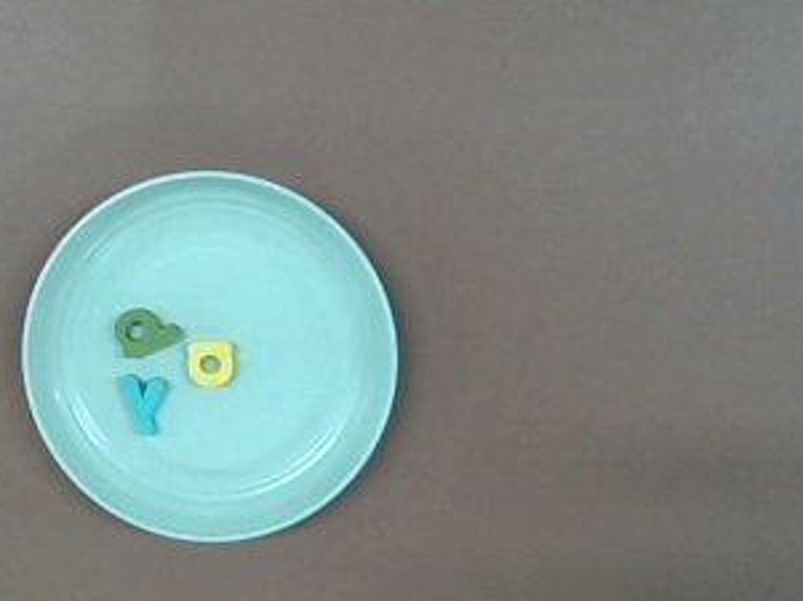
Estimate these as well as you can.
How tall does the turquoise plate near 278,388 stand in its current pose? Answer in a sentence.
It stands 0.8 inches high.
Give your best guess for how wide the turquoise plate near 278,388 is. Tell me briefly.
Just about 7.8 inches.
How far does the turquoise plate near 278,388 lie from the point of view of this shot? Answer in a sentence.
The depth is 22.4 inches.
